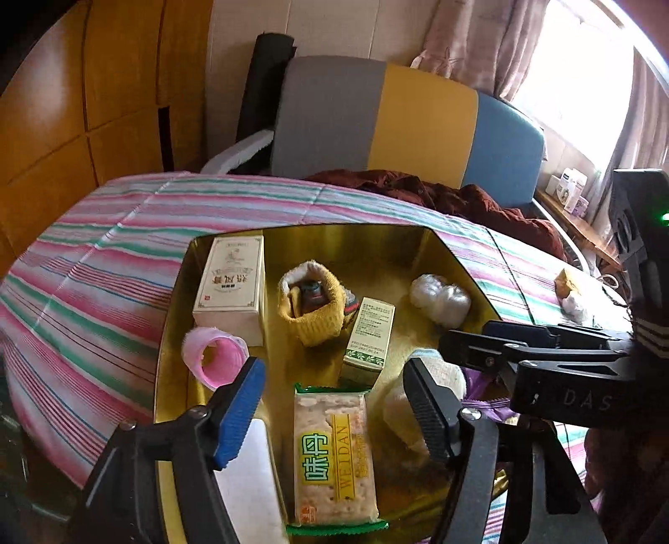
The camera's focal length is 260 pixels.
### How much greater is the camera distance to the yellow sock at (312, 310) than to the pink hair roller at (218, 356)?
3.4 cm

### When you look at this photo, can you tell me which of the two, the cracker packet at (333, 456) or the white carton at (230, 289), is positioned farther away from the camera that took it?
the white carton

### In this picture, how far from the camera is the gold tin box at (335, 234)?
27.8 cm

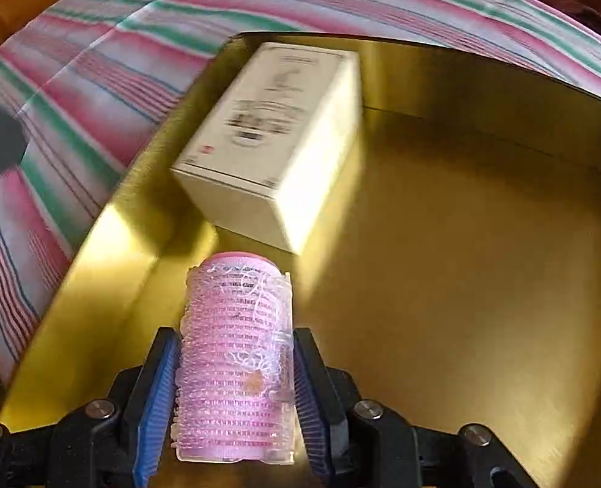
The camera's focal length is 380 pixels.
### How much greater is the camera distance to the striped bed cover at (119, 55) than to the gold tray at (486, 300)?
14.4 cm

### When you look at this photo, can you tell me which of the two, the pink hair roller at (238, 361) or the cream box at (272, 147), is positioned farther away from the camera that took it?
the cream box

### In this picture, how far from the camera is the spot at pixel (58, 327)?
13.6 cm

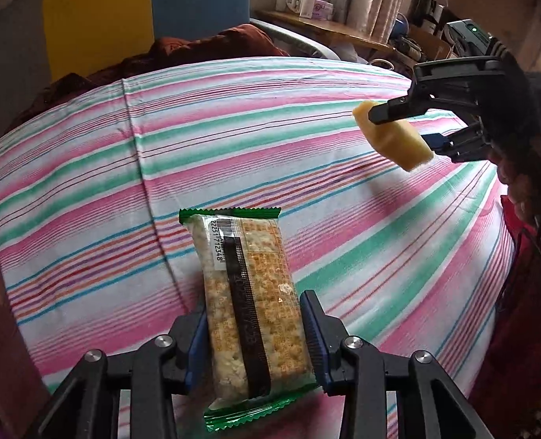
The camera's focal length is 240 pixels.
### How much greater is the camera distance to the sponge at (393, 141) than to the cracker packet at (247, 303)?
12.2 cm

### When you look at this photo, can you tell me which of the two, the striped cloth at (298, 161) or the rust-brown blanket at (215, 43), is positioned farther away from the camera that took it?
the rust-brown blanket

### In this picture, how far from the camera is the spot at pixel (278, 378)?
8.2 cm

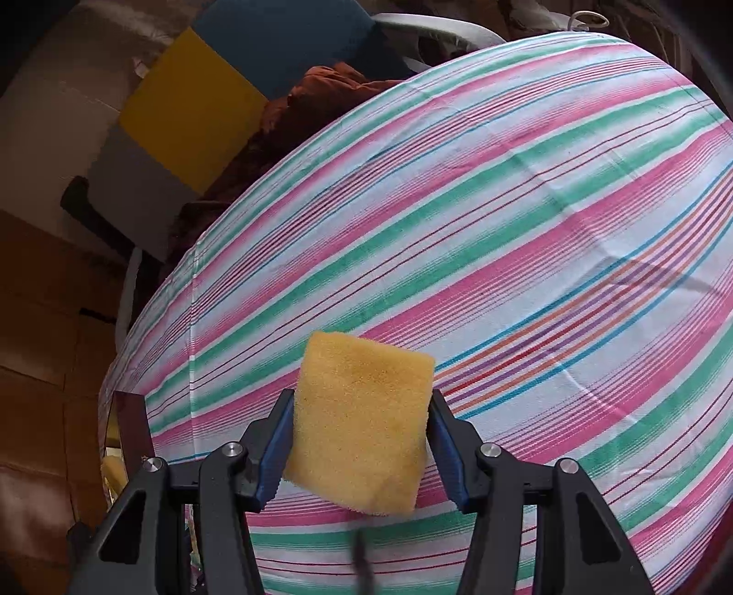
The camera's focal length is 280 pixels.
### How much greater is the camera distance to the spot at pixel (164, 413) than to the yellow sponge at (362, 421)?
18.4 cm

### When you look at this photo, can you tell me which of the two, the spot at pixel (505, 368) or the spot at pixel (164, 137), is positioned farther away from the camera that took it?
the spot at pixel (164, 137)

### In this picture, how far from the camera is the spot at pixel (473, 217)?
15.9 cm

